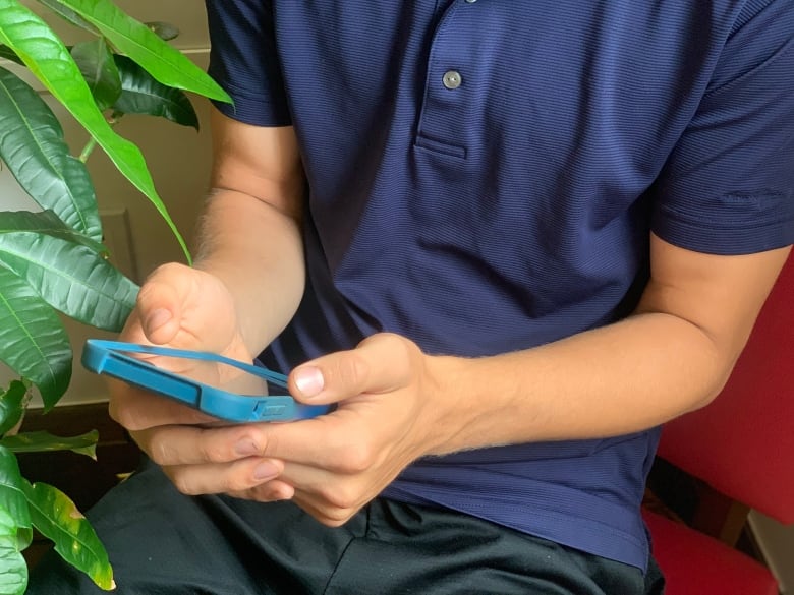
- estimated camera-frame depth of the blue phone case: 62.2 centimeters
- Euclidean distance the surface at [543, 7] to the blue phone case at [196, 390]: 36.8 centimeters
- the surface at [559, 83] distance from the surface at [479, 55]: 5.5 centimeters
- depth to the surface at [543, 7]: 83.8 centimeters
